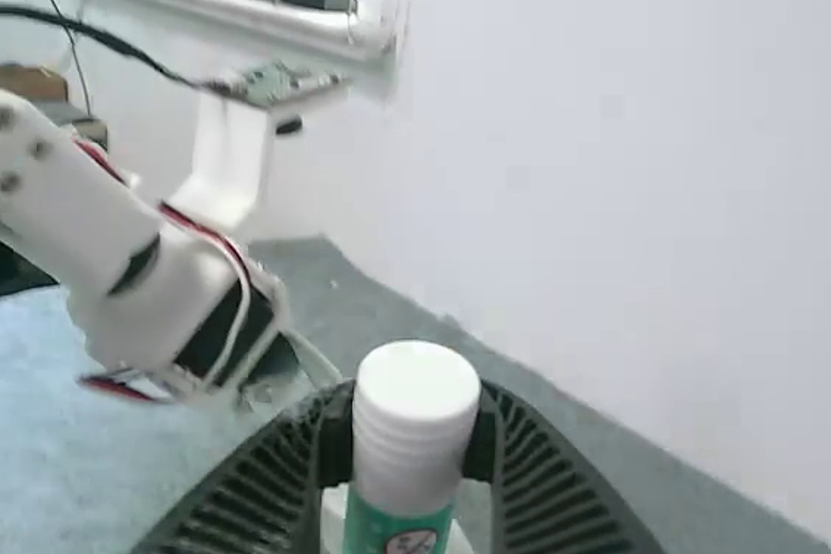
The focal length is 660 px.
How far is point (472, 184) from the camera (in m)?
0.69
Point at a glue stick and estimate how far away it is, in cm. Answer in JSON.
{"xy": [414, 407], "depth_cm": 10.8}
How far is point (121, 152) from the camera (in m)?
1.27
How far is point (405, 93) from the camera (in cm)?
73.5
